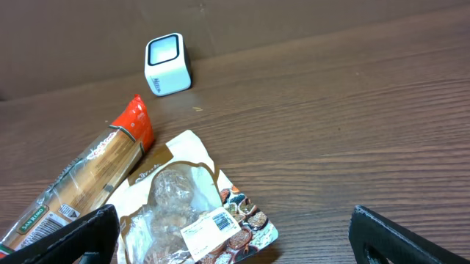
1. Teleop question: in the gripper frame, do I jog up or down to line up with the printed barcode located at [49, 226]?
Down.
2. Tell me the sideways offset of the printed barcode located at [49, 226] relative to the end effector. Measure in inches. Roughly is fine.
8 inches to the left.
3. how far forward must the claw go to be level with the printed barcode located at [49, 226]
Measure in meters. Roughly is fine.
About 0.12 meters.
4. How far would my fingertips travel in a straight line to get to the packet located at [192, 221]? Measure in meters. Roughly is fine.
About 0.16 meters.
